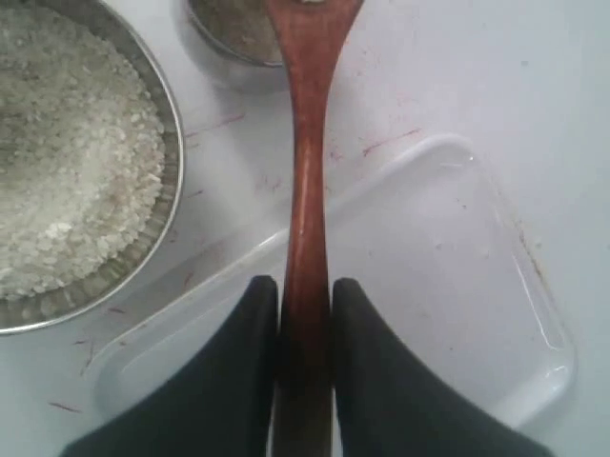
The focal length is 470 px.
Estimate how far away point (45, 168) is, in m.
0.200
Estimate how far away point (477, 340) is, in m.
0.301
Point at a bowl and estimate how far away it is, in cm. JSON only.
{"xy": [53, 307], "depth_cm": 19.0}
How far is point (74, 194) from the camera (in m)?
0.202
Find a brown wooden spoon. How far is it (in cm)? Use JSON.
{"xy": [312, 29], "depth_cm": 11.1}
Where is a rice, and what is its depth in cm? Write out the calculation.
Pixel: (81, 128)
Endpoints: (81, 27), (81, 277)
Size in the image = 277 - 27 = 250 px
Real size ≈ 10.5 cm
Depth = focal length · real size / size in the image = 470 · 10.5 / 250 = 19.7 cm
